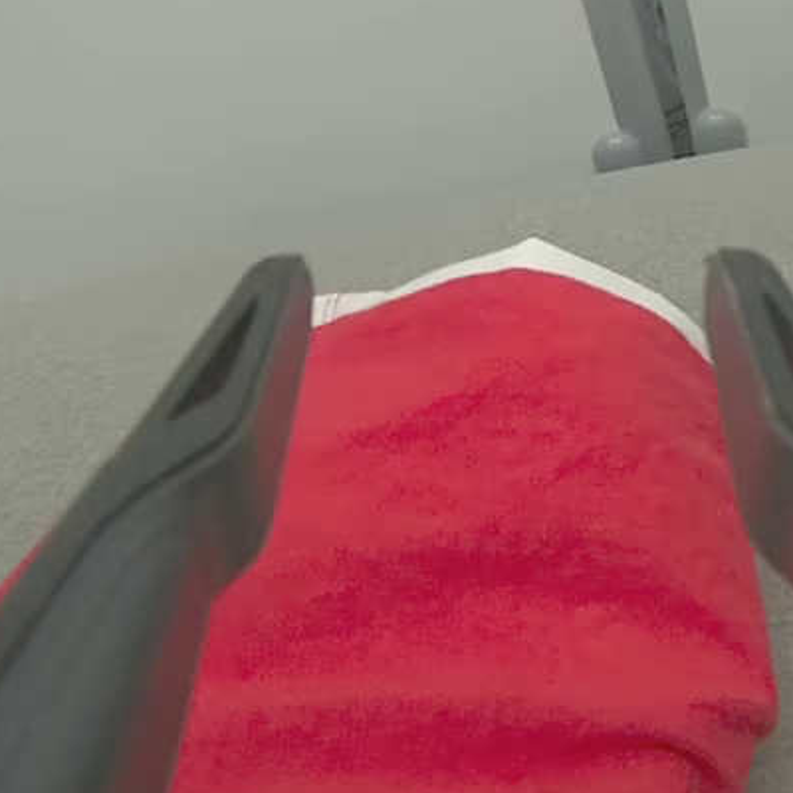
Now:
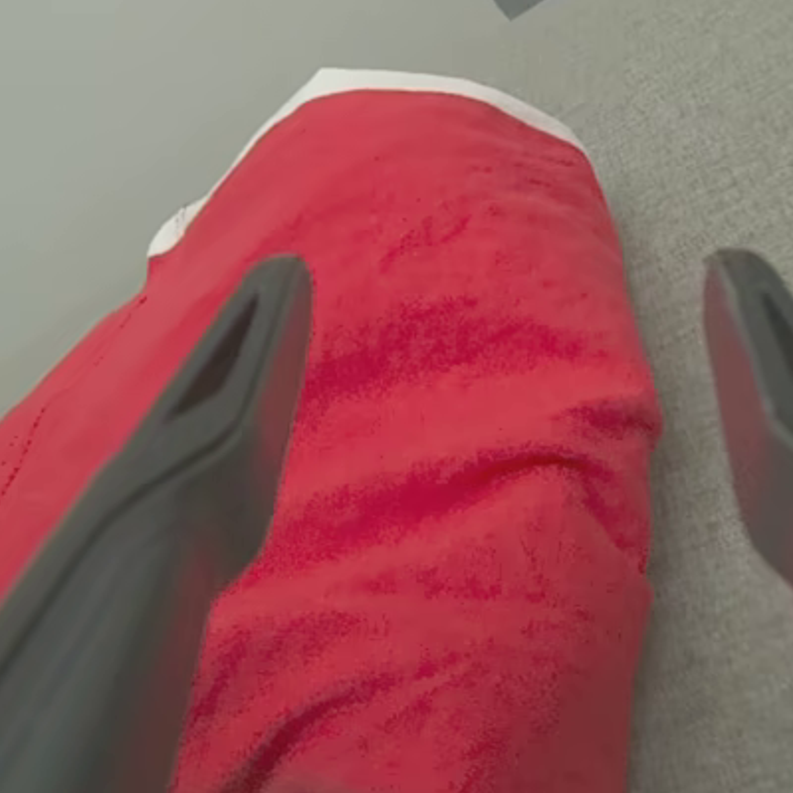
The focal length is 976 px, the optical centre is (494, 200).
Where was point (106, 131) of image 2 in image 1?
[201, 90]
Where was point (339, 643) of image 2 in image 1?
out of view
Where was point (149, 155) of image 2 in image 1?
[232, 126]
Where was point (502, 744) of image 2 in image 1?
out of view
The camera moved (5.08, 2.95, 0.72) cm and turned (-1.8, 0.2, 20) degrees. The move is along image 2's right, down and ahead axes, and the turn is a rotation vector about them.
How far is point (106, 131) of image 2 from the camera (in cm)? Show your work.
Same point in image 1: (201, 90)
Lens distortion: small
Without the rotation = (201, 90) rotated by (1.8, -0.2, -20) degrees = (171, 167)
Disparity in x = 171 - 106 = 65 px
Pixels from centre = 171 - 494 = -323 px
Depth = (focal length * move right - pixels from centre * move ahead) / disparity = (976 * 5.08 - (-323) * 0.72) / 65 = (4958.08 - (-232.56)) / 65 = 5190.64 / 65 = 79.9 cm
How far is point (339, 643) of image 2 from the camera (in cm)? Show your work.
Same point in image 1: out of view, so can't triangulate
Depth ~ 14.0 cm
